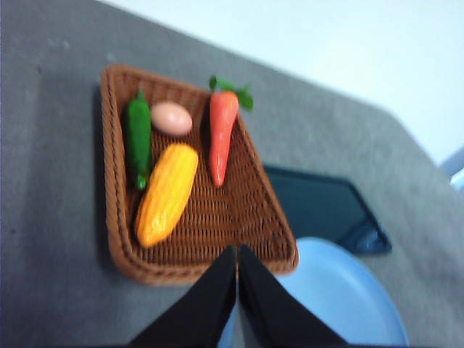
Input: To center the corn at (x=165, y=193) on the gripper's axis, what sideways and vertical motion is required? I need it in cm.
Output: left: 7.3cm and down: 6.2cm
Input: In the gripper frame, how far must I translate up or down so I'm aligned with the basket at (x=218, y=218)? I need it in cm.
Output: down: 12.3cm
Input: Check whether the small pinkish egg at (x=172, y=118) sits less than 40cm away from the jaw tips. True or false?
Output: true
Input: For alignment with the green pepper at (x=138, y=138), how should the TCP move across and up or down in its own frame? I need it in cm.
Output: left: 11.7cm and down: 2.6cm
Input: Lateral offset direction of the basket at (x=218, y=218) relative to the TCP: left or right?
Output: left
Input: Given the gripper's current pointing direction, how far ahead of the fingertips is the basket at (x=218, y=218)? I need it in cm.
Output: 25.7cm
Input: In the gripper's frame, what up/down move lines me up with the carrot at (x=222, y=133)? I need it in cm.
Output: down: 3.4cm
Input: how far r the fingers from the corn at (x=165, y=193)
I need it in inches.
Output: 8.6in
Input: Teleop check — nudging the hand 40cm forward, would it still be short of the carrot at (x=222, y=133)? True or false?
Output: false
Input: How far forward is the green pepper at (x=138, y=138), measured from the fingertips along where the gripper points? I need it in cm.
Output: 27.3cm
